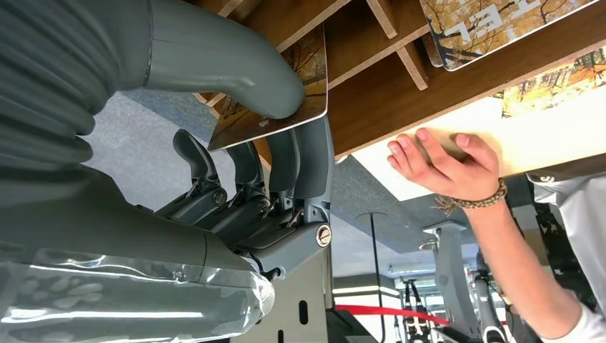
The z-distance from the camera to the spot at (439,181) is forty centimetres.
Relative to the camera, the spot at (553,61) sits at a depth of eleven centimetres.
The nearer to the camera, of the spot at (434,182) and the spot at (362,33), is the spot at (362,33).
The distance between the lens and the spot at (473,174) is thirty-nine centimetres.
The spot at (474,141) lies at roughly thirty-seven centimetres from the camera.
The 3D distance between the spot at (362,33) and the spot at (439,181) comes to thirty-one centimetres.
